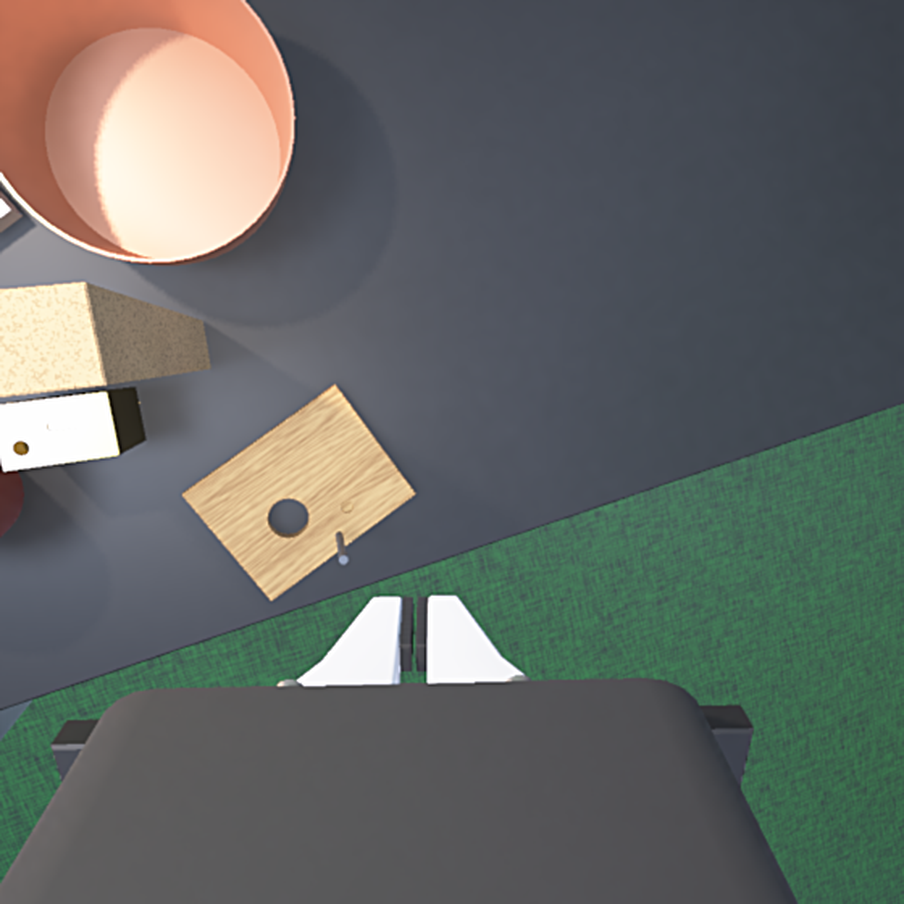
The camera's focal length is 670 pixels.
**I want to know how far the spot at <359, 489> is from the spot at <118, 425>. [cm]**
approximately 17 cm

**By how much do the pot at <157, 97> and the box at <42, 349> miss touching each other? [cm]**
approximately 3 cm

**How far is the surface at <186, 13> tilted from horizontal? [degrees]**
approximately 81°

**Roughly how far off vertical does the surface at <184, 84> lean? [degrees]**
approximately 90°

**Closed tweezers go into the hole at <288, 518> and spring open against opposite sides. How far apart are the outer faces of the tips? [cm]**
approximately 3 cm

